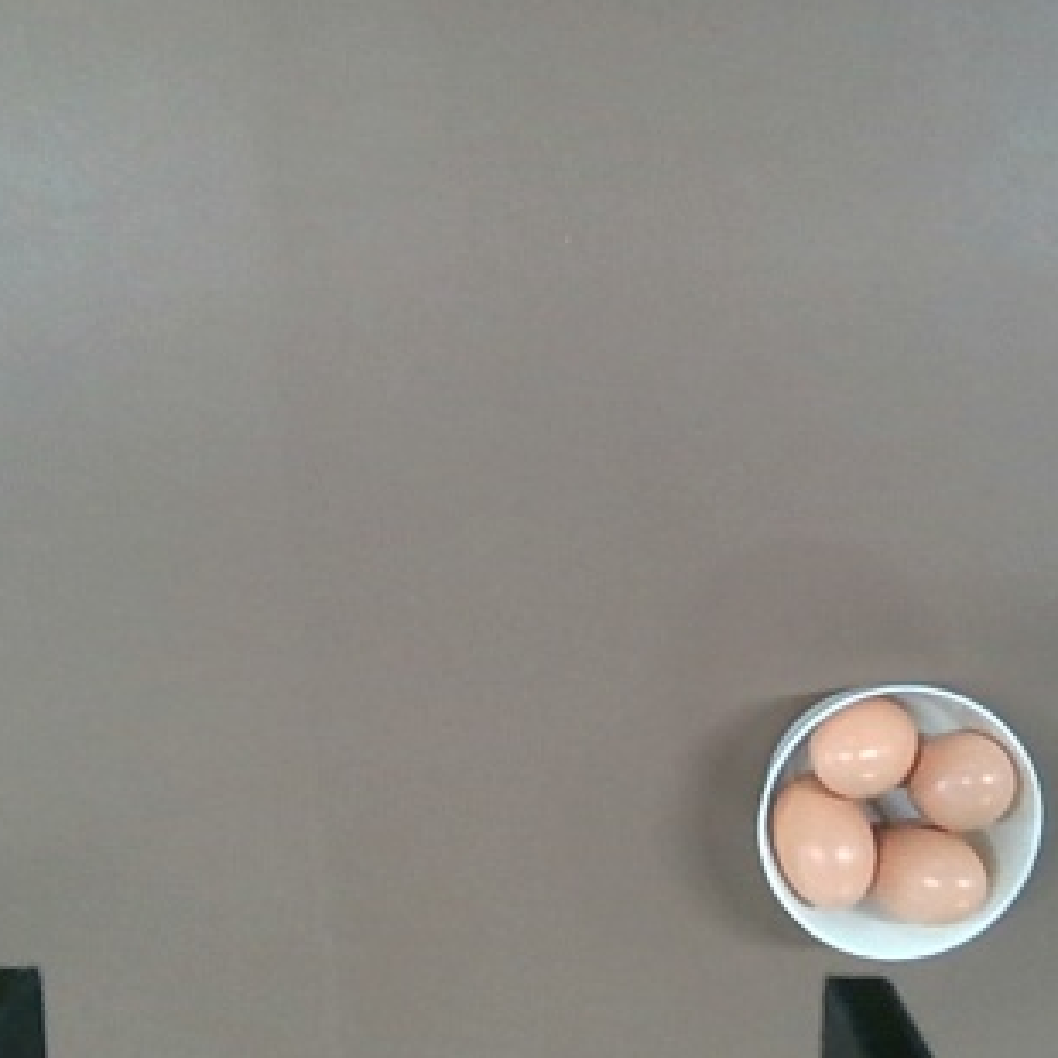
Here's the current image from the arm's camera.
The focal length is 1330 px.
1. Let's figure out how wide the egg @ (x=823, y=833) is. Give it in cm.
4.2 cm
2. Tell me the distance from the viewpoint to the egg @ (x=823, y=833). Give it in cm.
54.6 cm
